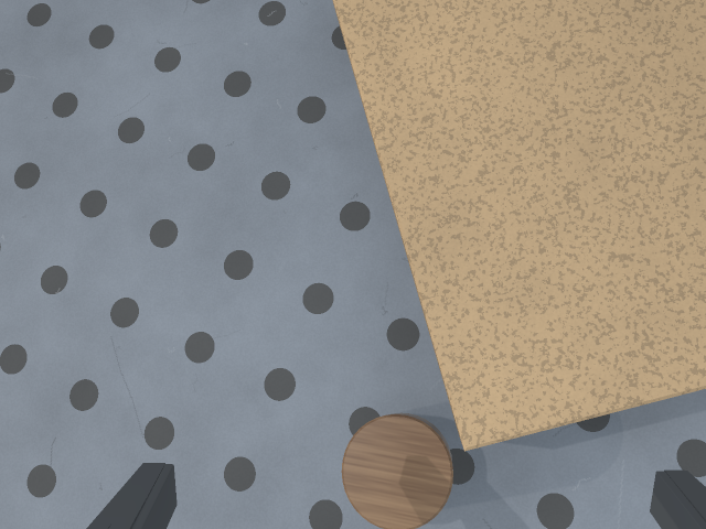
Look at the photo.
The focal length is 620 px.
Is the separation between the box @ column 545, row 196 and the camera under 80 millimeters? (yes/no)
No.
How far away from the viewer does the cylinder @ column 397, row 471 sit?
196 millimeters.
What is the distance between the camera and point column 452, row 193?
170 millimeters.
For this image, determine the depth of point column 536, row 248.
163 millimeters.
